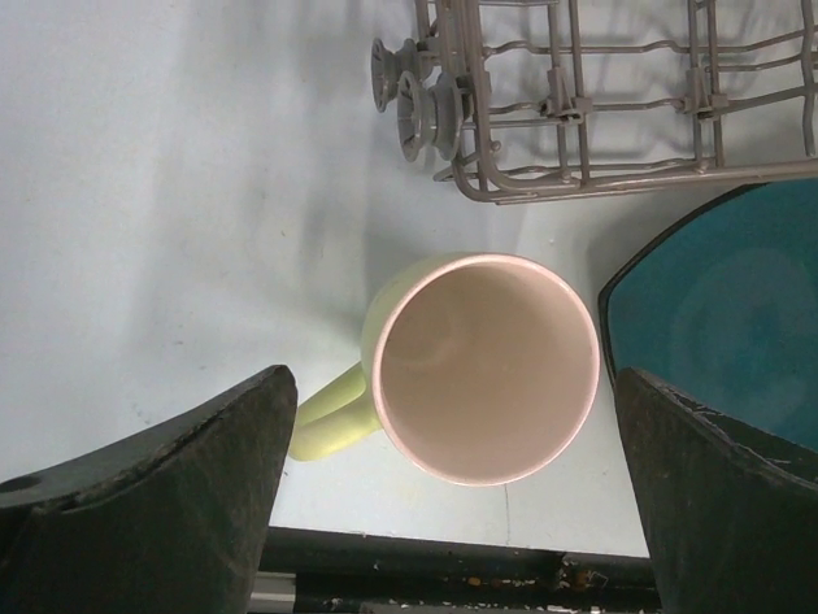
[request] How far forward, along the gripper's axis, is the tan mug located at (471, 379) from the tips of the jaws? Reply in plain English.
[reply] For the fingertips to be even with the tan mug located at (471, 379), the arm must advance 6.4 cm.
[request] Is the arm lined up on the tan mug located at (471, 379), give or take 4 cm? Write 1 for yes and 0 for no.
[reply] 0
